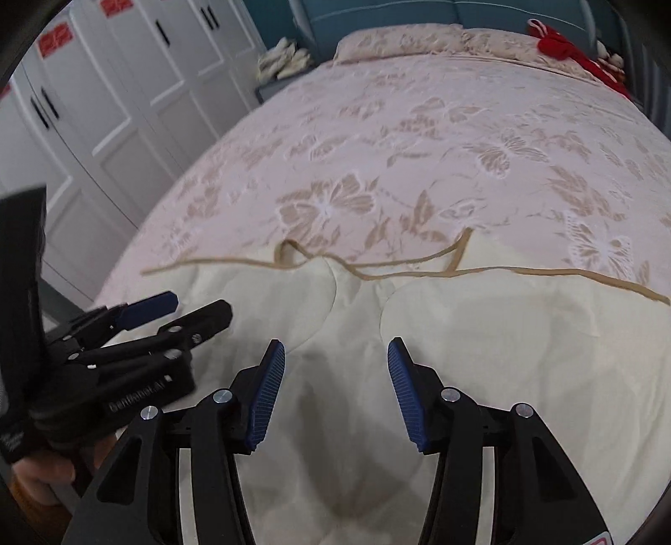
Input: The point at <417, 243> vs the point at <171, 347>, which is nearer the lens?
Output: The point at <171, 347>.
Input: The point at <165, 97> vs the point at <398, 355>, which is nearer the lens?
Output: The point at <398, 355>.
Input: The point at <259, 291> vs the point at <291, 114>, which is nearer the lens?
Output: The point at <259, 291>.
